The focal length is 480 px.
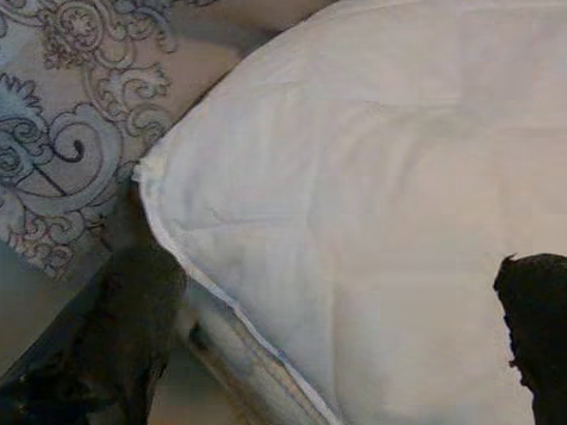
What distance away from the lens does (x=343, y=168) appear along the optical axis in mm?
299

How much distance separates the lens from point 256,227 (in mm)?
301

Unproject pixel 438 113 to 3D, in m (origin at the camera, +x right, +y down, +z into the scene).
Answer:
(0.100, -0.063, 0.308)

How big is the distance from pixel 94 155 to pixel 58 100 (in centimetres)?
4.0

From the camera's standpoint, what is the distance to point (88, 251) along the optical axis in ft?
1.183

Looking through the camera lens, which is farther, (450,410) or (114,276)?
(450,410)

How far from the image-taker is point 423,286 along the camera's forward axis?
10.00 inches

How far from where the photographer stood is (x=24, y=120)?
0.292 m

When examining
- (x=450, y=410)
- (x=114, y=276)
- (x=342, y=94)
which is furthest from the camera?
(x=342, y=94)

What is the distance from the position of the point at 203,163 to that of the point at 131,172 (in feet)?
0.186

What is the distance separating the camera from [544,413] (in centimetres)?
8.2

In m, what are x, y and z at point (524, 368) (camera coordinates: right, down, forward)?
(0.047, 0.031, 0.092)

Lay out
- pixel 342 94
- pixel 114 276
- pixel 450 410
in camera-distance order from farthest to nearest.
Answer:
pixel 342 94
pixel 450 410
pixel 114 276

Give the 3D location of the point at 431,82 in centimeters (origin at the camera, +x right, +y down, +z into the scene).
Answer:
(10.1, -8.8, 32.6)

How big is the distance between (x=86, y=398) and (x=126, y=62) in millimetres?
309

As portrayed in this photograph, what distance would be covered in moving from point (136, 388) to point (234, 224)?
0.236m

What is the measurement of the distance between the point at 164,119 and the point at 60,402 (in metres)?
0.318

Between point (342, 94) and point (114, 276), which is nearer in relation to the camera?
point (114, 276)

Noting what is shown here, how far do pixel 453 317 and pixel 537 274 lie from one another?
16.5 centimetres

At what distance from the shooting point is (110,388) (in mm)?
66

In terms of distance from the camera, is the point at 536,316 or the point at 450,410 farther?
the point at 450,410

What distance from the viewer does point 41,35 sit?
0.290 metres

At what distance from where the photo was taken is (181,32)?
35.6cm
